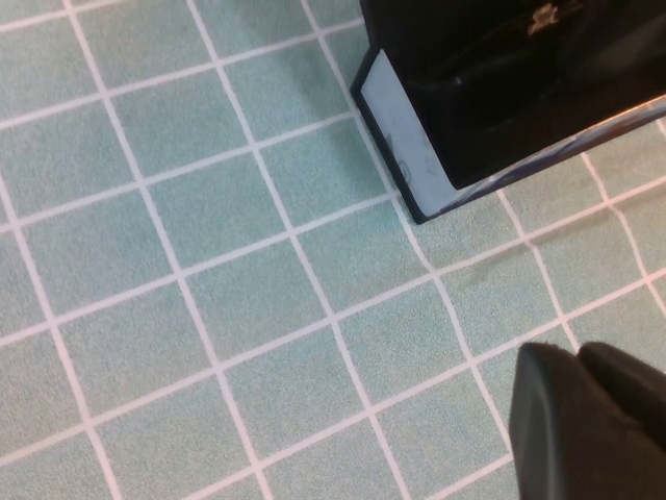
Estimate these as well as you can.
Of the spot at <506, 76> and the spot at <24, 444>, the spot at <24, 444> is lower.
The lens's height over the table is 24.4 centimetres.
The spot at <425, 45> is 3.5 centimetres above the table.
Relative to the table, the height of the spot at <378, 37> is 3.4 centimetres.
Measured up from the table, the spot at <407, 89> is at 3.5 centimetres.
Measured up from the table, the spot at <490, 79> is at 3.5 centimetres.
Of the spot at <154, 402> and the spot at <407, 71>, the spot at <407, 71> is higher.
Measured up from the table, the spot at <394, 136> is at 1.6 centimetres.
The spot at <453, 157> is 3.4 centimetres above the table.
